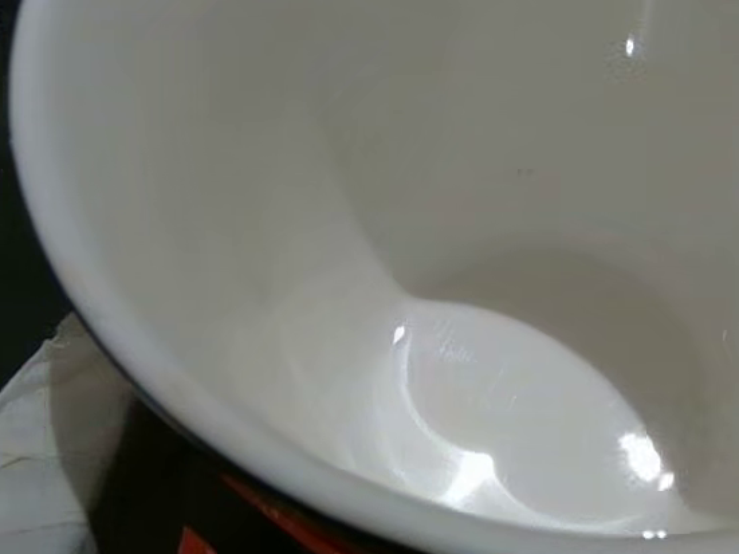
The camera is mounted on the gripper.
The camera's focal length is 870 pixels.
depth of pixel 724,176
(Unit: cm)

About 11.6 centimeters

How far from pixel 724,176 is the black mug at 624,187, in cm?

About 1.6 centimeters

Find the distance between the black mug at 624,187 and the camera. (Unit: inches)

About 5.0 inches

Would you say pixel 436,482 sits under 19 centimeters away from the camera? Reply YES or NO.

YES

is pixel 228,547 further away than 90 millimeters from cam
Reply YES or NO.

YES

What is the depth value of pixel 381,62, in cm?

About 11.1 centimeters

